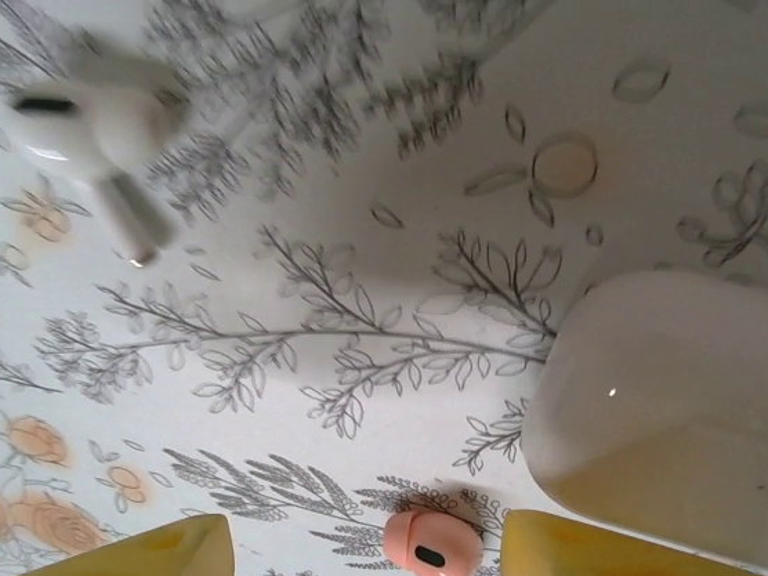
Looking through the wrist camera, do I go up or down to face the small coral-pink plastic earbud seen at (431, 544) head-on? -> down
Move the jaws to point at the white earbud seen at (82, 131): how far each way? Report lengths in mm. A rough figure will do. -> left by 43 mm, up by 65 mm
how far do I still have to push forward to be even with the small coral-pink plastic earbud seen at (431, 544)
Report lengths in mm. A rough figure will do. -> about 13 mm
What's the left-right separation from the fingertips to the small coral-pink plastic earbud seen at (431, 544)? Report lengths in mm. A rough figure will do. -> right by 14 mm
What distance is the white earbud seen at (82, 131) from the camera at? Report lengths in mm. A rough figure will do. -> about 81 mm
